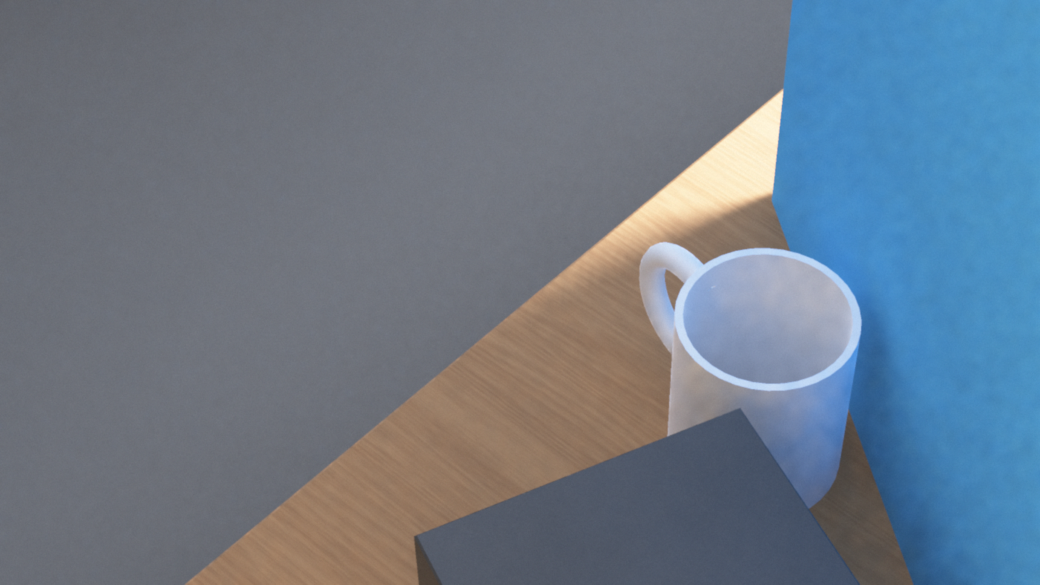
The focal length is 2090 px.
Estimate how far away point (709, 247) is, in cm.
87.4
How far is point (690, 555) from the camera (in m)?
0.667
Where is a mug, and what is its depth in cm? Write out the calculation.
Pixel: (760, 341)
Edges: (671, 358), (852, 388)
Apparent span = √((852 - 671)² + (388 - 358)²) = 183 px
Physical span ≈ 6.5 cm
Distance = focal length × physical span / apparent span = 2090 × 6.5 / 183 = 74.2 cm
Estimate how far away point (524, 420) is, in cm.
81.7
